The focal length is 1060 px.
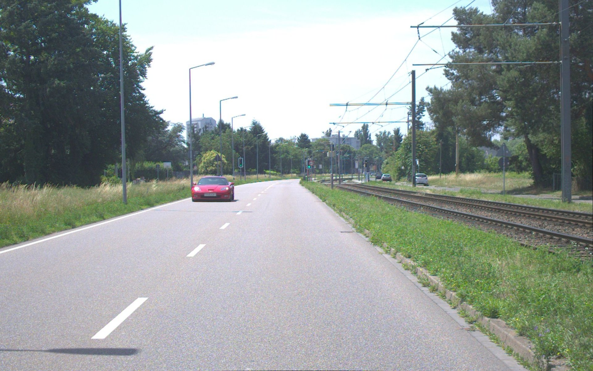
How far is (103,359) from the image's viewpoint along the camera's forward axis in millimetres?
8678

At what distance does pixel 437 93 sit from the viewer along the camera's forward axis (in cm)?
7956

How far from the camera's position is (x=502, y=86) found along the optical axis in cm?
7609

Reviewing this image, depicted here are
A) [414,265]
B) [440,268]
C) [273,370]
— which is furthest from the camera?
[414,265]

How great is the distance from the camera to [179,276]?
1518 cm

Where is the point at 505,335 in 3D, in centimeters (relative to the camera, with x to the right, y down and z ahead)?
(187, 135, 936)

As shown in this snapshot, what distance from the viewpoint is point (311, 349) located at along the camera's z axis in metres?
9.09

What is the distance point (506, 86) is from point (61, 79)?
32.8 m

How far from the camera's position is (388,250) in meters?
20.2

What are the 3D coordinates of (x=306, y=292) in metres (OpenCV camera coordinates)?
(0.15, 1.39, 13.30)

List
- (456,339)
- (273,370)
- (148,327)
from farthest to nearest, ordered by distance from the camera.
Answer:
(148,327) → (456,339) → (273,370)

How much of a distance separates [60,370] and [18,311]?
3.56m

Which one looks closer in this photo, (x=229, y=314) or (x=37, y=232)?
(x=229, y=314)

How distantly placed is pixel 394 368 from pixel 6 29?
75313mm

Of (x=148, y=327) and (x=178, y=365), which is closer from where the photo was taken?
(x=178, y=365)

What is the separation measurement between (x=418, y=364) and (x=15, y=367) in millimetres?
3186

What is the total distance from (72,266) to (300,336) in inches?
309

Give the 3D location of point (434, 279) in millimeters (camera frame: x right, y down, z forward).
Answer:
(1846, 1284, 13970)

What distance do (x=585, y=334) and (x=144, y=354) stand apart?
3602 mm

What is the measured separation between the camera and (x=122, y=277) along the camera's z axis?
596 inches

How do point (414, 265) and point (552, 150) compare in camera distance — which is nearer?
point (414, 265)

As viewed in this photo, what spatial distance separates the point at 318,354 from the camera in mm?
8796

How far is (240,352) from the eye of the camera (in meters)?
9.00
